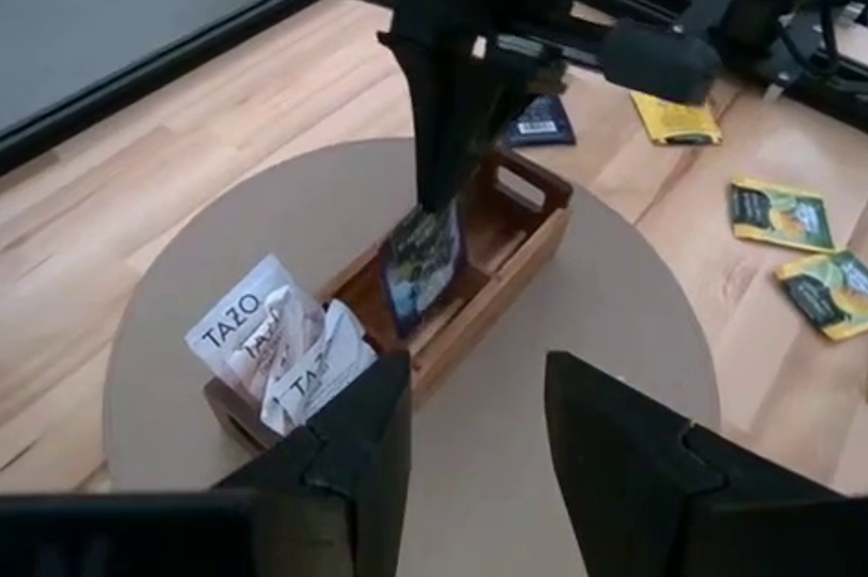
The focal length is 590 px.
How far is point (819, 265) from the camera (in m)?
0.439
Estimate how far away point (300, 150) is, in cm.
47.5
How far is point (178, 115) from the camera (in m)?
0.489
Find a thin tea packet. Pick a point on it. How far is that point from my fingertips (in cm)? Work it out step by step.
Where the fingertips would meet: pixel (481, 382), depth: about 11.0 cm
Thin tea packet: pixel (777, 212), depth: about 46.7 cm
Forward = object depth - fingertip depth = 46.7 - 11.0 = 35.7 cm
Right of the fingertips: about 26.8 cm
Down from the fingertips: about -7.2 cm
Straight-line distance = sqrt(forward^2 + right^2 + down^2) = sqrt(35.7^2 + 26.8^2 + (-7.2)^2) = 45.2 cm
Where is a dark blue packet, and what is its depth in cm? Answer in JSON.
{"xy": [541, 128], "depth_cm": 50.3}
